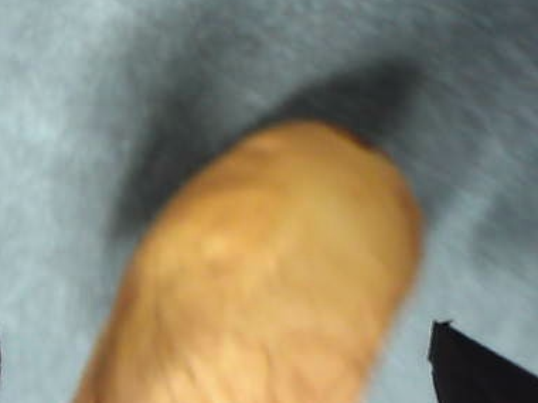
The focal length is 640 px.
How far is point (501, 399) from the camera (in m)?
0.095
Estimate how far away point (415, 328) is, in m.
0.152
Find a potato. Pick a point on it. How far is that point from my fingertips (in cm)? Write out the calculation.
Where the fingertips would meet: pixel (217, 347), depth ≈ 12.3 cm
Potato: pixel (268, 280), depth ≈ 10.2 cm
Ahead = object depth − fingertip depth = 10.2 − 12.3 = -2.1 cm
Right of the fingertips ≈ 0.8 cm
Down from the fingertips ≈ -1.6 cm
Total distance = √(ahead² + right² + down²) = √((-2.1)² + 0.8² + (-1.6)²) = 2.8 cm
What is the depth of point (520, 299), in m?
0.148
